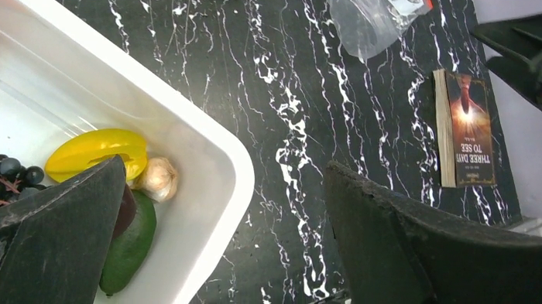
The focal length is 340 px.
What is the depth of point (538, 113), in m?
0.641
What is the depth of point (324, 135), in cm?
49.4
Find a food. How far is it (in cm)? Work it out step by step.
Pixel: (103, 143)
Edges: (50, 156), (145, 154)
Apparent size = √((145 - 50)² + (156 - 154)²) = 95 px
True size ≈ 8.9 cm
Depth = focal length · true size / apparent size = 340 · 8.9 / 95 = 31.9 cm
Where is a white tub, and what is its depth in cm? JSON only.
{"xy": [76, 87], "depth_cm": 33.9}
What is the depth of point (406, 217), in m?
0.080
